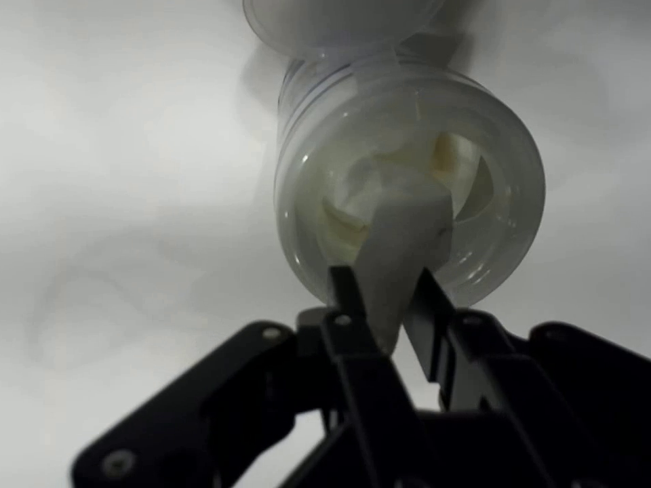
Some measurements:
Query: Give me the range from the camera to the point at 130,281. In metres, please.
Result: ~0.462 m
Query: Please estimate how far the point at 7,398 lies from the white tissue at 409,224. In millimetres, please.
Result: ~539 mm
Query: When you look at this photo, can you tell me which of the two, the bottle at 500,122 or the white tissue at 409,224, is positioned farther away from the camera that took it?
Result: the bottle
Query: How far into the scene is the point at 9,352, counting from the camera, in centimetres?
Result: ~48.9 cm
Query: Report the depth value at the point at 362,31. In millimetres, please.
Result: ~218 mm
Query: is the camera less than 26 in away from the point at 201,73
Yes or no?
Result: yes
